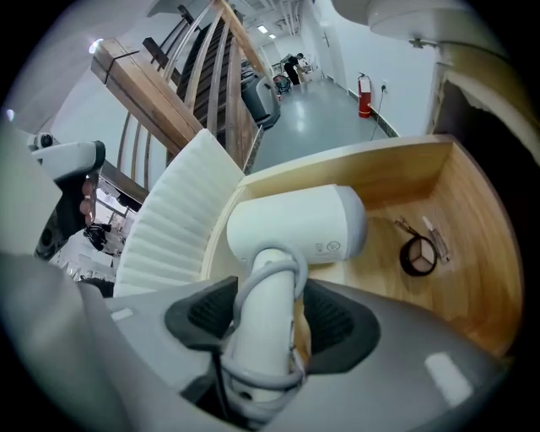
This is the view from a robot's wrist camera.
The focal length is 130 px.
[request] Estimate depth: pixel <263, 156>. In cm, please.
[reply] Around 134cm
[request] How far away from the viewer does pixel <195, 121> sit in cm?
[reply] Around 50cm
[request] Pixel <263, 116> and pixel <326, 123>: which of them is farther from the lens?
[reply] Pixel <263, 116>
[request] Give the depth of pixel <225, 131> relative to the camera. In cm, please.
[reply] Around 97cm
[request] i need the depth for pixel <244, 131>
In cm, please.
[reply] Around 118cm
